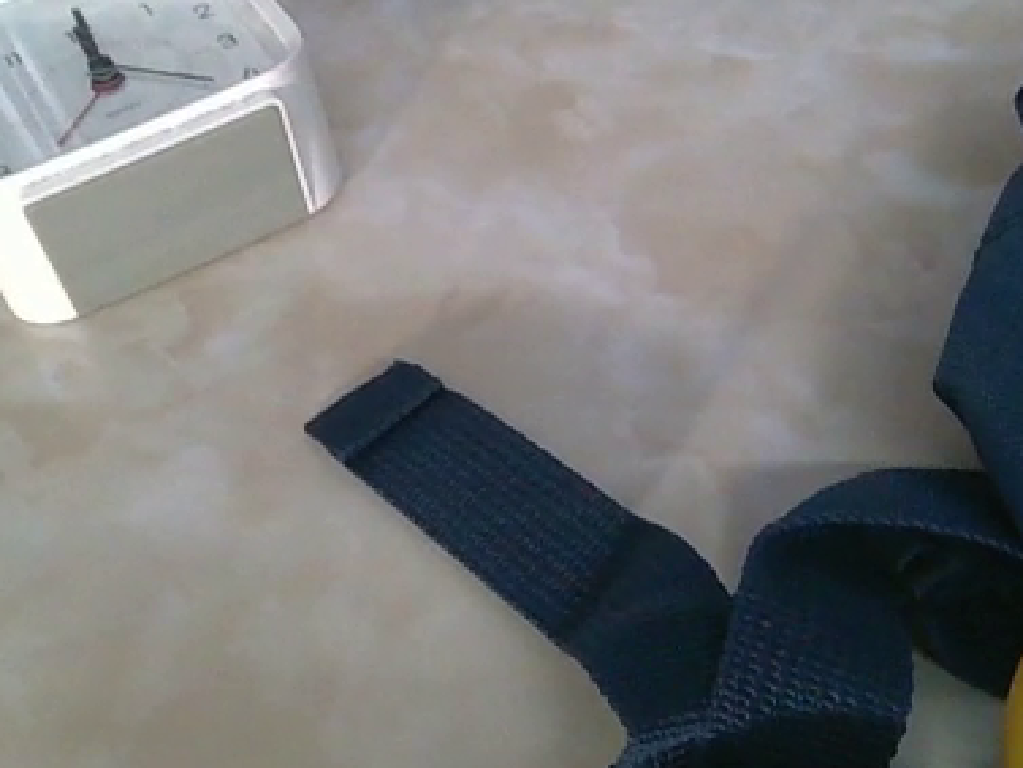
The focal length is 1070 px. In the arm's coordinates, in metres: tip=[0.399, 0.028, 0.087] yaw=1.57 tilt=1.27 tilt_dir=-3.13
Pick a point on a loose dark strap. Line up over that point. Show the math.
Loose dark strap: pixel (506, 503)
Where the gripper would land: below the image
Offset right in the image ≈ 0.003 m
Offset up in the image ≈ 0.071 m
Image right, in the arm's axes = (cos(yaw), sin(yaw)) = (cos(1.57), sin(1.57)) = (0.001, 1.000)
Image up, in the arm's axes = (-sin(yaw), cos(yaw)) = (-1.000, 0.001)
Move = offset right · image right + offset up · image up = 0.003 · (0.001, 1.000) + 0.071 · (-1.000, 0.001) = (-0.071, 0.003) m
New position = tip + move = (0.399, 0.028) + (-0.071, 0.003) = (0.328, 0.031) m
Length of the move = √((-0.071)² + 0.003²) = 0.071 m
Lined up before moving (within 0.02 m)? 0.071 ≥ 0.02, so no
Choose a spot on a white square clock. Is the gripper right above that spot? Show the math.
White square clock: pixel (128, 123)
Where the gripper would land: below the image
Offset right in the image ≈ -0.078 m
Offset up in the image ≈ 0.155 m
Image right, in the arm's axes = (cos(yaw), sin(yaw)) = (cos(1.57), sin(1.57)) = (0.001, 1.000)
Image up, in the arm's axes = (-sin(yaw), cos(yaw)) = (-1.000, 0.001)
Move = offset right · image right + offset up · image up = -0.078 · (0.001, 1.000) + 0.155 · (-1.000, 0.001) = (-0.155, -0.078) m
New position = tip + move = (0.399, 0.028) + (-0.155, -0.078) = (0.244, -0.050) m
Length of the move = √((-0.155)² + (-0.078)²) = 0.174 m
Lined up (within 0.02 m)? 0.174 ≥ 0.02, so no
